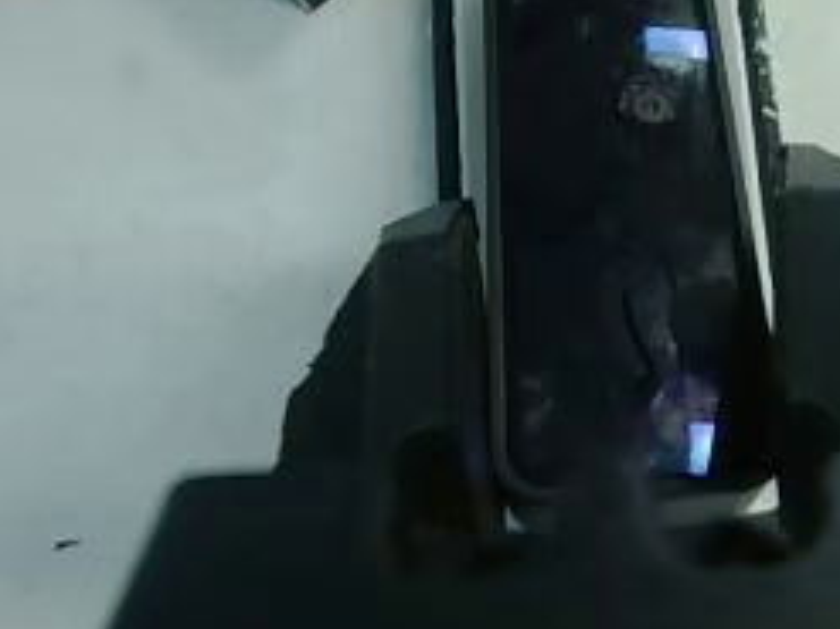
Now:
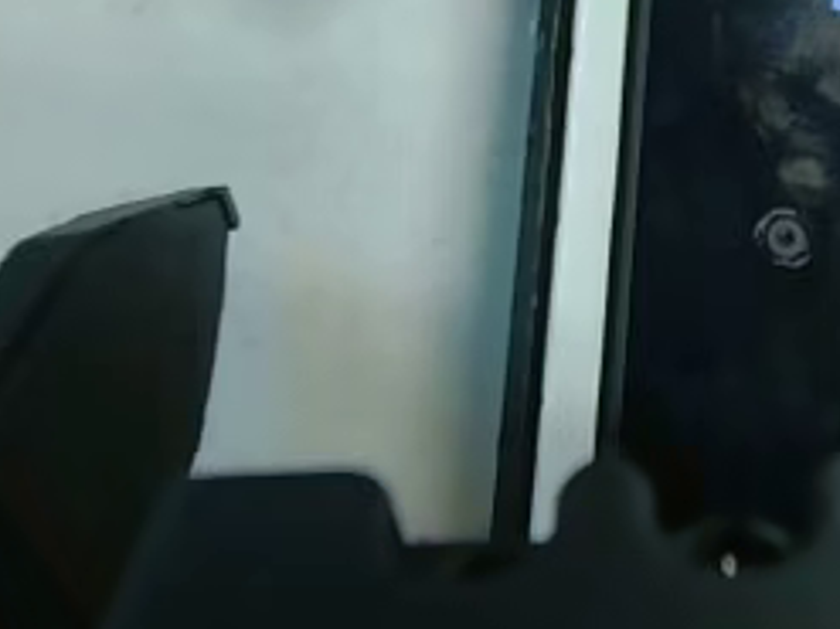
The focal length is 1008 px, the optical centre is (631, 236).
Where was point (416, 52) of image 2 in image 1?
[350, 77]
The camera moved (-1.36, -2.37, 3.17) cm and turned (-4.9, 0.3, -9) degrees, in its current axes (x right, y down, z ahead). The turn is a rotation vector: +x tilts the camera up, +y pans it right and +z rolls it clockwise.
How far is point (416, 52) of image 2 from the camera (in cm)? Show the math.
Match in image 1: (350, 77)
Lens distortion: small
Corrected for the turn = (350, 77) rotated by (4.9, -0.3, 9) degrees = (375, -56)
Parallax in y = -56 - 52 = -108 px
Pixels from centre = -56 - 236 = -292 px
Depth = (focal length * move down - pixels from centre * move ahead) / parallax = (1008 * (-2.37) - (-292) * 3.17) / (-108) = (-2388.96 - (-925.64)) / (-108) = -1463.32 / (-108) = 13.5 cm
